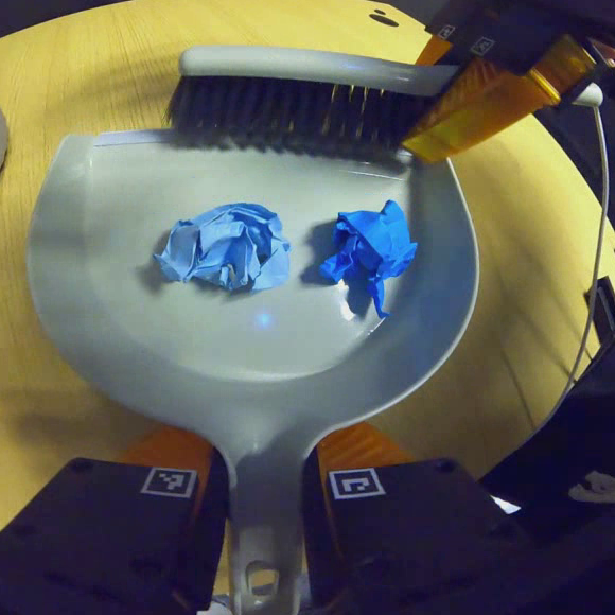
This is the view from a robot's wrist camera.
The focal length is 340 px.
<question>If you trim the photo inward from its right edge, which gets cut off first, the dark wad @ (369, 245) or the dustpan? Return JSON.</question>
<answer>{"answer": "the dark wad"}</answer>
<question>Held up as a printed transparency and seen from its printed side, which side of the pale wad @ (224, 247) would the dark wad @ (369, 245) be on, right or left? Return JSON.</question>
<answer>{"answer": "right"}</answer>
